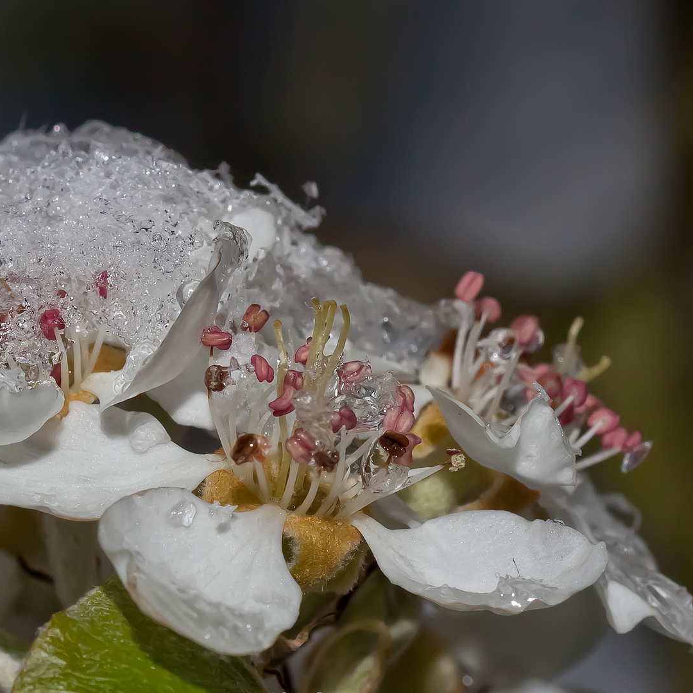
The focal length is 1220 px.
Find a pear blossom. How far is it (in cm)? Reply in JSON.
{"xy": [317, 509], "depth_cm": 7.1}
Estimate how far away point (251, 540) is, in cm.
6.5
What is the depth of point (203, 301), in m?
0.07
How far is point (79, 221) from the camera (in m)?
0.07
